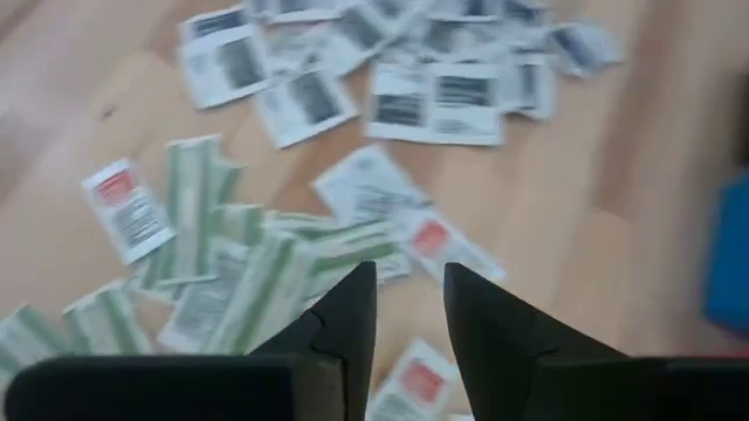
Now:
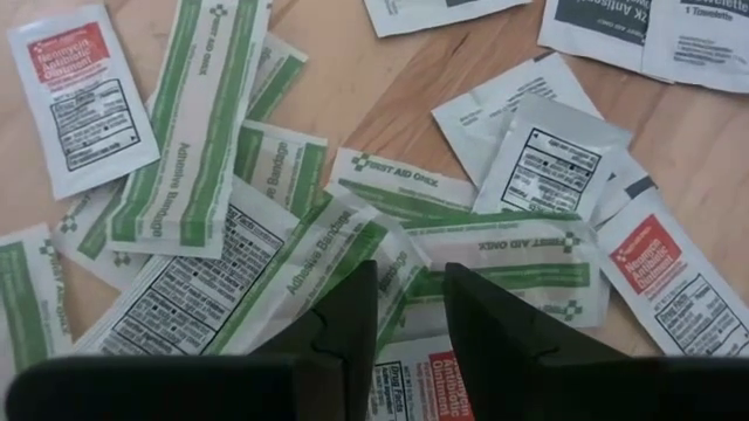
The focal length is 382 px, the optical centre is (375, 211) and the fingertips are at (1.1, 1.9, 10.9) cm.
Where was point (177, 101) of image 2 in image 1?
[178, 203]
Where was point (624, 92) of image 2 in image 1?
[413, 155]
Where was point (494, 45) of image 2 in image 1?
[342, 141]
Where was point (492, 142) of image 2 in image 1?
[343, 195]
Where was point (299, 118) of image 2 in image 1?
[241, 198]
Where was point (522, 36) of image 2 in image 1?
[356, 134]
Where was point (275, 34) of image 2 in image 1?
[222, 158]
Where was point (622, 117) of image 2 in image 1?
[412, 169]
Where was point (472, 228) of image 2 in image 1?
[339, 236]
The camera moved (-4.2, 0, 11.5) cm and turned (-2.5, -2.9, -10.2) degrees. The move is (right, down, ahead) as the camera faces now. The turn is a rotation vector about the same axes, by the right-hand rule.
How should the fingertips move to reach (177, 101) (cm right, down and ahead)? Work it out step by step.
Same point in image 1: (178, 203)
Lens distortion: small
Corrected for the turn = (178, 203) rotated by (2.5, 2.9, 10.2) degrees = (207, 154)
Disparity in y = 154 - 101 = 53 px
Pixels from centre = 154 - 211 = -57 px
Depth = (focal length * move down - pixels from centre * move ahead) / disparity = (382 * 0 - (-57) * 11.5) / 53 = (0 - (-655.5)) / 53 = 655.5 / 53 = 12.4 cm
Right of the camera = (x - centre x) * depth / focal length = (177 - 375) * 12.4 / 382 = -6.4 cm
Down from the camera = (y - centre y) * depth / focal length = (101 - 211) * 12.4 / 382 = -3.6 cm
Offset = (right, down, depth) - fingertips = (-6.4, -3.6, 12.4) - (1.1, 1.9, 10.9) = (-7.5, -5.5, 1.5) cm
If I closed now, would that point be between the fingertips? no
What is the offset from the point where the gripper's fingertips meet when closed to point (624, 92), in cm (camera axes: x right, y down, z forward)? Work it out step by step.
Same point in image 1: (413, 155)
Lens distortion: small
Corrected for the turn = (413, 155) rotated by (2.5, 2.9, 10.2) degrees = (444, 147)
Disparity in x = 444 - 624 = -180 px
Pixels from centre = 444 - 375 = 69 px
Depth = (focal length * move right - pixels from centre * move ahead) / disparity = (382 * (-4.2) - 69 * 11.5) / (-180) = (-1604.4 - 793.5) / (-180) = -2397.9 / (-180) = 13.3 cm
Right of the camera = (x - centre x) * depth / focal length = (624 - 375) * 13.3 / 382 = 8.7 cm
Down from the camera = (y - centre y) * depth / focal length = (92 - 211) * 13.3 / 382 = -4.1 cm
Offset = (right, down, depth) - fingertips = (8.7, -4.1, 13.3) - (1.1, 1.9, 10.9) = (7.6, -6.0, 2.4) cm
If I closed now, would that point be between the fingertips? no
